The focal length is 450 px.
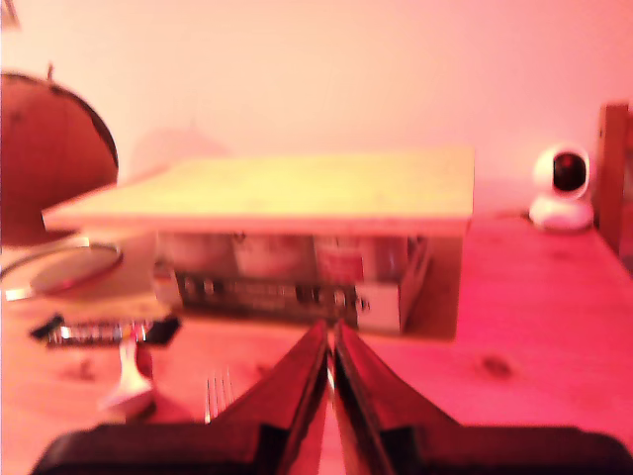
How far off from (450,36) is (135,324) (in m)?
0.606

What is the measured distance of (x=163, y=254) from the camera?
56.2cm

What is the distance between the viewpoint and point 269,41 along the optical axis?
2.512ft

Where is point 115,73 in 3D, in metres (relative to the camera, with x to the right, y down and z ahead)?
(-0.396, -0.314, 0.865)

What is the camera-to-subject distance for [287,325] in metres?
0.508

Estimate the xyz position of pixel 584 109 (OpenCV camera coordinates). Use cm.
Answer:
(39.9, -19.6, 69.1)

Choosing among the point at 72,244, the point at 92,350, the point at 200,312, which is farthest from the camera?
the point at 72,244

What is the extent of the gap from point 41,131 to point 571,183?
773 mm

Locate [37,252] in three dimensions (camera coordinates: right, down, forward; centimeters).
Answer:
(-51.7, 2.8, 82.1)

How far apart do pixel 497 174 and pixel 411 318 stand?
1.258ft

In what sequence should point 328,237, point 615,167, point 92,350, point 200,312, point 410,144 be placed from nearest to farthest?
point 328,237, point 92,350, point 200,312, point 615,167, point 410,144

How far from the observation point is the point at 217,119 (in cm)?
85.0

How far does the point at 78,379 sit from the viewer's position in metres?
0.454

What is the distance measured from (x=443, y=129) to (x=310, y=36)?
27.0 cm

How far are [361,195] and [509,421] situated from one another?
240mm

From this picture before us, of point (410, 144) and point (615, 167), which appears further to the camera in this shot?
point (410, 144)

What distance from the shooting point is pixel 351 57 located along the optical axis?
74.4cm

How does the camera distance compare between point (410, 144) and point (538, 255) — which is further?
point (410, 144)

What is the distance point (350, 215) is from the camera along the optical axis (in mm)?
405

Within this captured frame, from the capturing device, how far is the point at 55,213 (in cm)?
51.8

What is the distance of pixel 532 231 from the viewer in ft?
2.242

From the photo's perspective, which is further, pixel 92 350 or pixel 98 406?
pixel 92 350

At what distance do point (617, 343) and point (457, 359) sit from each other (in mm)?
150
